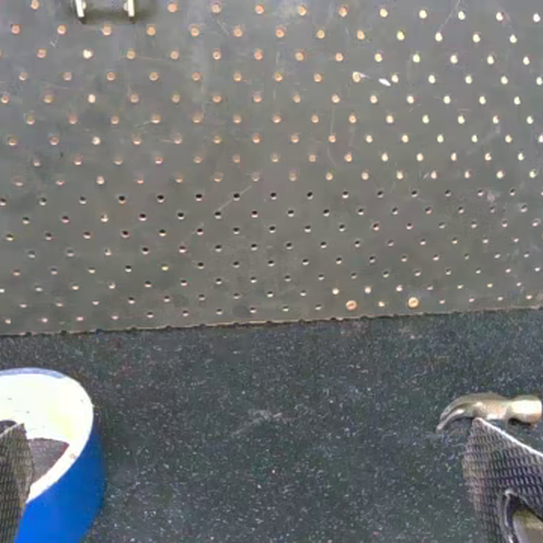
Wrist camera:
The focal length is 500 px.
The tape roll at (65, 490), left of the hand or right of it?
Answer:
Left.
Along the approach vector, what's the offset from the TCP to the tape roll at (65, 490)?
Answer:
7.1 centimeters.
